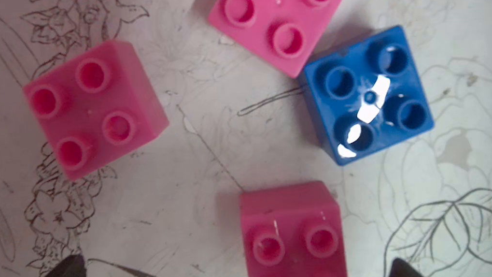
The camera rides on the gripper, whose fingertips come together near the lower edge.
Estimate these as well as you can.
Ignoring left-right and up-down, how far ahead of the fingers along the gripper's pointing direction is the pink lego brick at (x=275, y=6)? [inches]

1.3in

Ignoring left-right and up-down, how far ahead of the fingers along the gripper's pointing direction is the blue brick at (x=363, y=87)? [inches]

1.0in

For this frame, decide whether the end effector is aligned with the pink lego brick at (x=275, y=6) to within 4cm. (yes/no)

No

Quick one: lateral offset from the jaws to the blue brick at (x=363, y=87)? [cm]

3.8cm right

